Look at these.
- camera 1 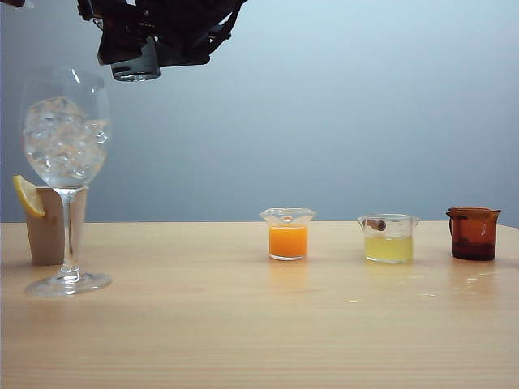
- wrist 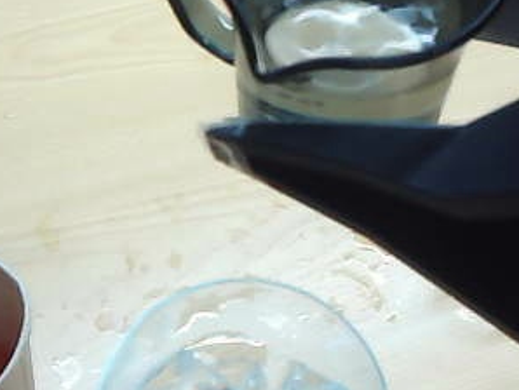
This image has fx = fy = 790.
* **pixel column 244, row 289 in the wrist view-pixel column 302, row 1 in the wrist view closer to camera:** pixel column 302, row 1 in the wrist view
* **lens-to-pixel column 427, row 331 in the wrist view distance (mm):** 412
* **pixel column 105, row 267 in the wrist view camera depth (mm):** 429
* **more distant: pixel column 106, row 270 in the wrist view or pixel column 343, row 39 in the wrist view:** pixel column 106, row 270 in the wrist view
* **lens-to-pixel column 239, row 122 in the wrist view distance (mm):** 171
